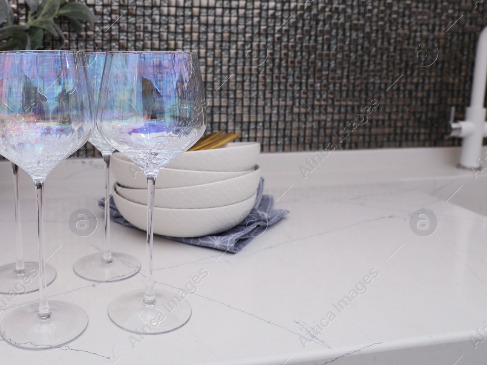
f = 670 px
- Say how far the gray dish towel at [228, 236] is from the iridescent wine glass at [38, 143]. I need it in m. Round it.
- Approx. 0.27 m.
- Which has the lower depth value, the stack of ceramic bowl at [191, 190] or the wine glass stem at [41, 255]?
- The wine glass stem.
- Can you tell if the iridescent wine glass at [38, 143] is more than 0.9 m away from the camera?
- No.
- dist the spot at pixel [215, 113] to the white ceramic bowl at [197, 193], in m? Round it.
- Approx. 0.31 m.
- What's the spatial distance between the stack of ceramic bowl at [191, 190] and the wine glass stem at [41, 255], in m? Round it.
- Approx. 0.19 m.
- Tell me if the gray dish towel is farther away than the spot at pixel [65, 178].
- No.
